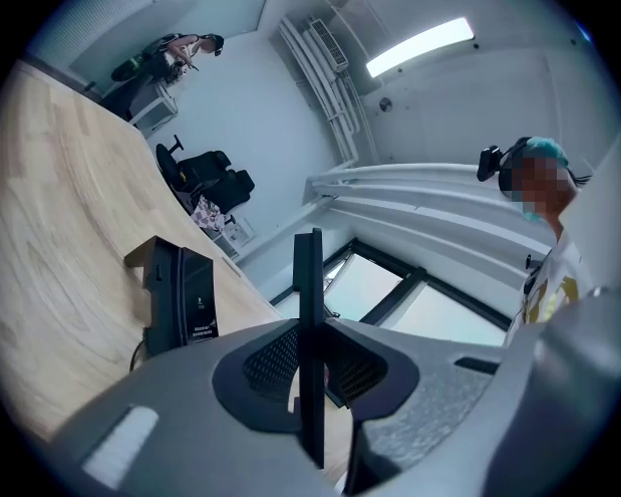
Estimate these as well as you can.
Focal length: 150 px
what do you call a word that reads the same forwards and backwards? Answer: It's called a palindrome.
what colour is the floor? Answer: The floor is a light wood tan.
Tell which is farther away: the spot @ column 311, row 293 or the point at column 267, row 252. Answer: the point at column 267, row 252
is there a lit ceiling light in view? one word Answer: Yes
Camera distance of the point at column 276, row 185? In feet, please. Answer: Estimated at 8 feet.
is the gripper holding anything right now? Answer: No, nothing is visibly held in the gripper.
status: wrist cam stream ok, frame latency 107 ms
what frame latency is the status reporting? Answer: 107 ms
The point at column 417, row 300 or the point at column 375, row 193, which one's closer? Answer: Looks like the point at column 417, row 300.
